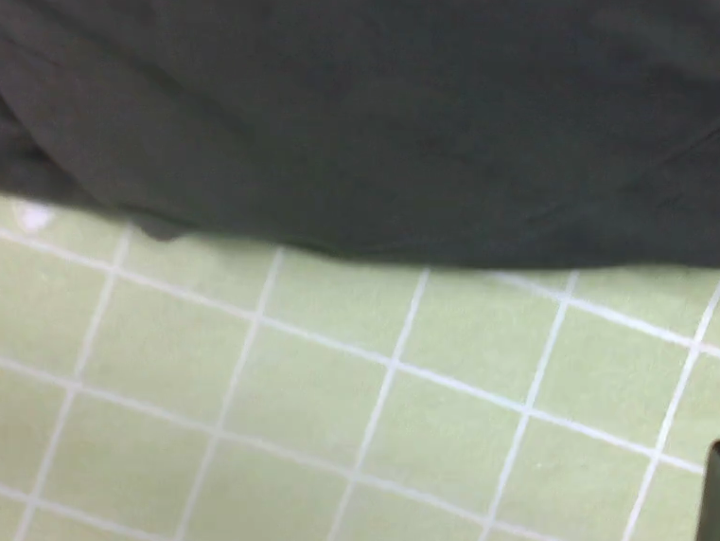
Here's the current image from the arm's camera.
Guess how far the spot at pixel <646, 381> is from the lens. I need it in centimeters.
Roughly 29 centimetres.
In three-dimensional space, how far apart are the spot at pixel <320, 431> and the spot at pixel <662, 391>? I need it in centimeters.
Best guess: 12 centimetres.
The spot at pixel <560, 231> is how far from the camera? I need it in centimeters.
Approximately 29 centimetres.
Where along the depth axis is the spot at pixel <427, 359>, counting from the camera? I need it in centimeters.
29 centimetres, roughly.
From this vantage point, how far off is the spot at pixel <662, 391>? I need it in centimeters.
Estimated at 29 centimetres.
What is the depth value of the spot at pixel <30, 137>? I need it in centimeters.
I'd say 30 centimetres.
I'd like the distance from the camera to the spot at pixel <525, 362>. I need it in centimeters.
The depth is 29 centimetres.
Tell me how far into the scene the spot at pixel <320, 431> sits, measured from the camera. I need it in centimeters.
Maybe 30 centimetres.
